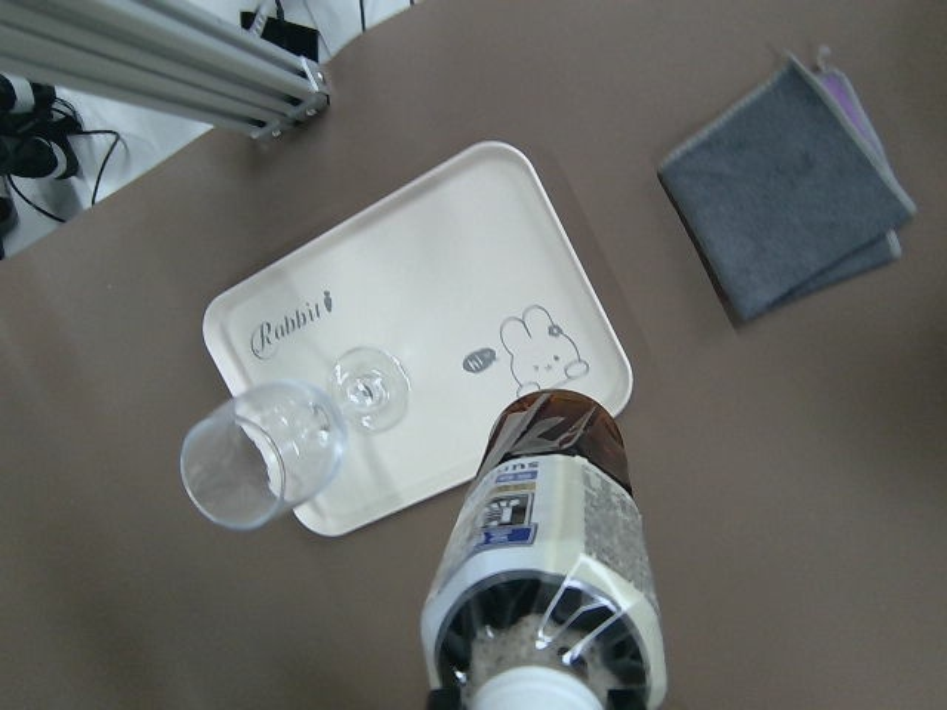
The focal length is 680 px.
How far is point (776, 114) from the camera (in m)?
0.449
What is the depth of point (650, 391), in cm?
50.9
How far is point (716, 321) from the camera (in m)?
0.490
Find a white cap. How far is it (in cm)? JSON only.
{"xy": [527, 687], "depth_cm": 15.1}
